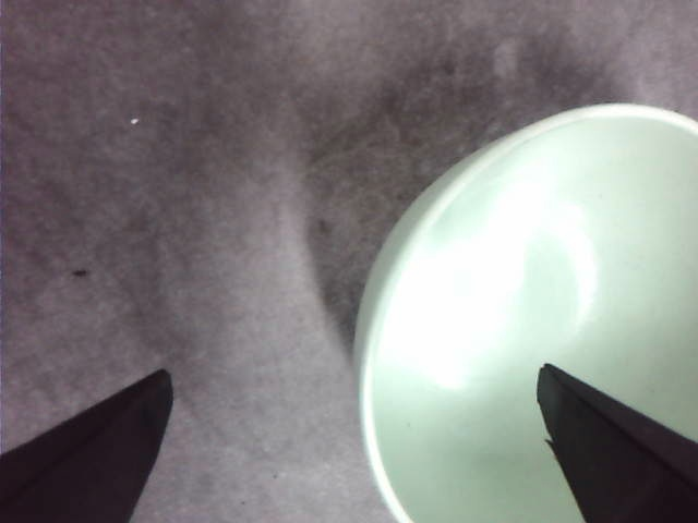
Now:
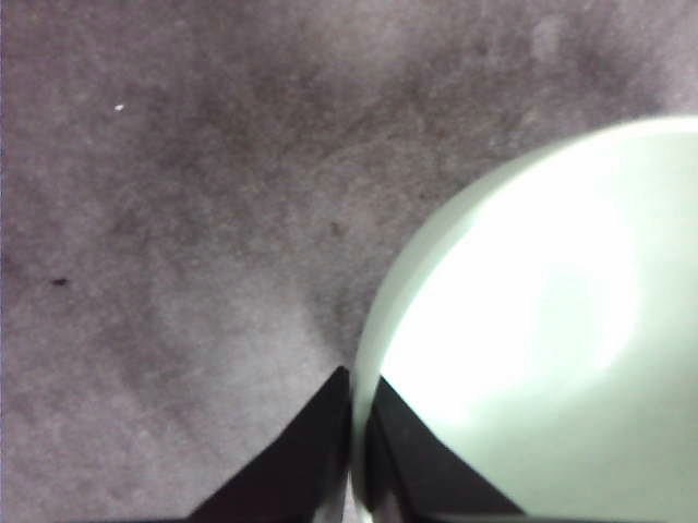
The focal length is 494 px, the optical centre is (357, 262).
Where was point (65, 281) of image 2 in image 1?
[85, 272]
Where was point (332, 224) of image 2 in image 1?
[319, 222]
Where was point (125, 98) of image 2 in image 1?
[139, 113]
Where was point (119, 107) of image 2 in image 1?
[134, 121]
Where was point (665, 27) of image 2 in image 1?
[615, 46]
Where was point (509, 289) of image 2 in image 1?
[482, 281]
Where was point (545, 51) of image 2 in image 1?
[506, 69]
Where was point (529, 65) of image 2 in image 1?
[492, 82]
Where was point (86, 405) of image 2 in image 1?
[102, 385]
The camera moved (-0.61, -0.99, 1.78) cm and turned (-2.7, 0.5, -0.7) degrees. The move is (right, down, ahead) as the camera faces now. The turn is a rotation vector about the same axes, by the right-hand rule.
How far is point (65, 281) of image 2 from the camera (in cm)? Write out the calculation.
In image 1: (85, 272)
Lens distortion: small
Corrected for the turn = (85, 272) rotated by (2.7, -0.5, 0.7) degrees = (79, 245)
Parallax in y = 245 - 281 = -36 px
Pixels from centre = 245 - 262 = -17 px
Depth = (focal length * move down - pixels from centre * move ahead) / parallax = (494 * (-0.99) - (-17) * 1.78) / (-36) = (-489.06 - (-30.26)) / (-36) = -458.8 / (-36) = 12.7 cm
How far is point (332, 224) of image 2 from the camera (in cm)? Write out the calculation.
In image 1: (319, 222)
Lens distortion: small
Corrected for the turn = (319, 222) rotated by (2.7, -0.5, 0.7) degrees = (315, 198)
Parallax in y = 198 - 224 = -26 px
Pixels from centre = 198 - 262 = -64 px
Depth = (focal length * move down - pixels from centre * move ahead) / parallax = (494 * (-0.99) - (-64) * 1.78) / (-26) = (-489.06 - (-113.92)) / (-26) = -375.14 / (-26) = 14.4 cm
